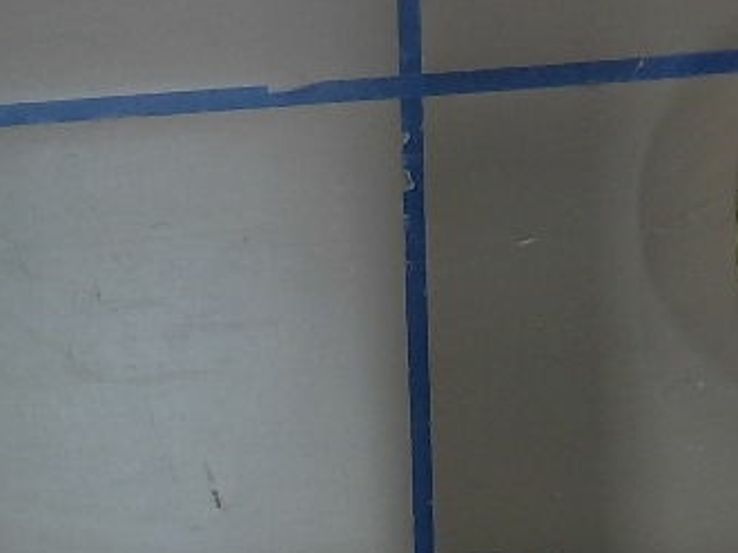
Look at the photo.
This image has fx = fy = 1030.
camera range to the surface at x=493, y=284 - 49.3 cm
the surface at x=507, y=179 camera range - 48.5 cm
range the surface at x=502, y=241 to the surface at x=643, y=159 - 7.1 cm
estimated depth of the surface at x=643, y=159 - 48.8 cm
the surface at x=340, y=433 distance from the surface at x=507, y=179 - 14.3 cm
